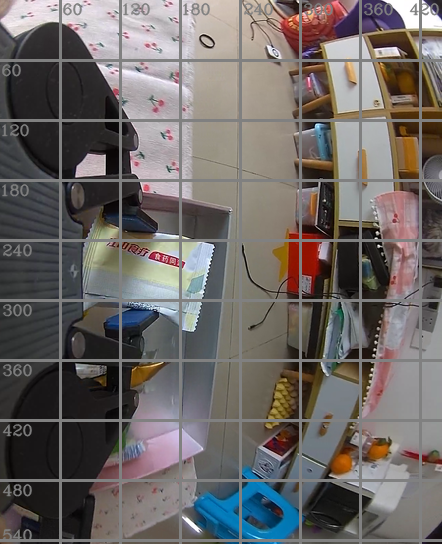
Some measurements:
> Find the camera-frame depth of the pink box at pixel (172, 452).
21.5 centimetres
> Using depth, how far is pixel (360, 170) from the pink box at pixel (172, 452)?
84.8 centimetres
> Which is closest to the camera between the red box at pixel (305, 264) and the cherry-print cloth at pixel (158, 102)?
the cherry-print cloth
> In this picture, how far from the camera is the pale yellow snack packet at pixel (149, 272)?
13.6 centimetres
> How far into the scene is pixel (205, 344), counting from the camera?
22.2 centimetres
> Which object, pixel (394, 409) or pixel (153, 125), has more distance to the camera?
pixel (394, 409)
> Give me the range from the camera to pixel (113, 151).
8.3 centimetres
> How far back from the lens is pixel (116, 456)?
16.5 centimetres
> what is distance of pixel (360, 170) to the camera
65.8 centimetres
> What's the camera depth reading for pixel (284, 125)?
82.8 centimetres
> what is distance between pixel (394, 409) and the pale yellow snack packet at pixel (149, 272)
126.2 centimetres
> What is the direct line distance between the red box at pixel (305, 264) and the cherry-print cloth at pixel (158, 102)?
78.9 centimetres
